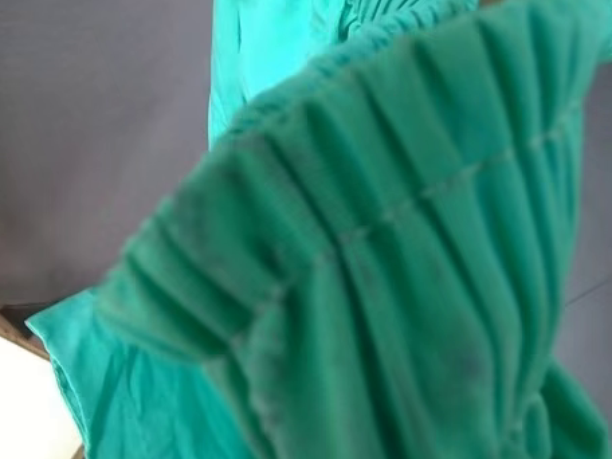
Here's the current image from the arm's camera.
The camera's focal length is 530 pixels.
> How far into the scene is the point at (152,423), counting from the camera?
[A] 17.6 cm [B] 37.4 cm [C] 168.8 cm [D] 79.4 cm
A
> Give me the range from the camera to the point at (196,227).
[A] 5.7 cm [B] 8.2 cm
A
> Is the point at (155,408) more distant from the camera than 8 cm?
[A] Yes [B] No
A
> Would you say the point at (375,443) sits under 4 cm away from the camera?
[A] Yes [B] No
B
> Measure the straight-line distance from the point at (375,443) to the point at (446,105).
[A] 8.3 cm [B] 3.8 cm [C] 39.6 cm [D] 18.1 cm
B
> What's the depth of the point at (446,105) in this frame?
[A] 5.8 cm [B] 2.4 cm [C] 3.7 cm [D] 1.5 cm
A
